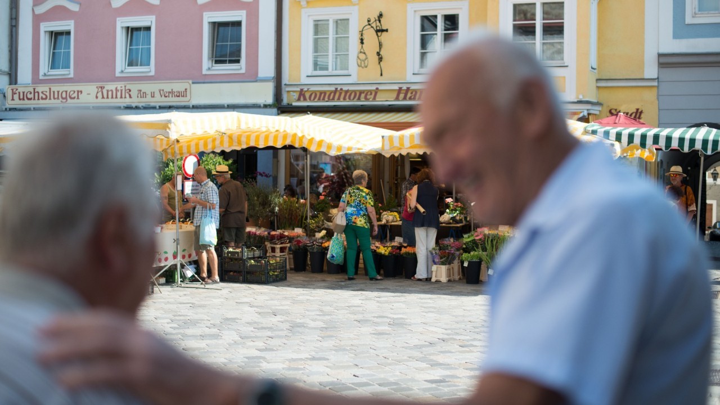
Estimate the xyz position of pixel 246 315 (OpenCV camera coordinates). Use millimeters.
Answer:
(-1331, 1331, 9656)

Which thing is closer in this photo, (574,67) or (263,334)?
(263,334)

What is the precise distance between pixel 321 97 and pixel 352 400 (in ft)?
65.9

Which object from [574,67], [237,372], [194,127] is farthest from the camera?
[574,67]

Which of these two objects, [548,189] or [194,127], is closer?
[548,189]

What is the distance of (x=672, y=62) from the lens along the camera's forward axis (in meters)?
19.9

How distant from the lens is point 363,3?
68.0 ft

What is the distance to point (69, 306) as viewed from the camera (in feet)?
3.72

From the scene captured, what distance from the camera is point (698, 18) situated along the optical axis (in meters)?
19.7

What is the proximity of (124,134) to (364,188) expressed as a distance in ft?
41.6

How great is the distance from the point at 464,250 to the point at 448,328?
16.8 ft

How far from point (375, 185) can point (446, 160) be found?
19944 mm

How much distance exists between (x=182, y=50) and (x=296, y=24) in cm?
323

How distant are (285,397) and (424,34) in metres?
20.0

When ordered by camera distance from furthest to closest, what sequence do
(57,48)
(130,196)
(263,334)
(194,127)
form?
(57,48)
(194,127)
(263,334)
(130,196)

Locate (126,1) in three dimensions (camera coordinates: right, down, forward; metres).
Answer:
(-6.39, -5.48, 22.50)

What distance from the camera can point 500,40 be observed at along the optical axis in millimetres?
1269

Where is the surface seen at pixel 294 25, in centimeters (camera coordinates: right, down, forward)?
(-170, -458, 2130)

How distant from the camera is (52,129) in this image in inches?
45.9

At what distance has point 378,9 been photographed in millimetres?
20641

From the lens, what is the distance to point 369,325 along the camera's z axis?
8930mm

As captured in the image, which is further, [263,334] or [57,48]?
[57,48]

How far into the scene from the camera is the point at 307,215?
1582cm
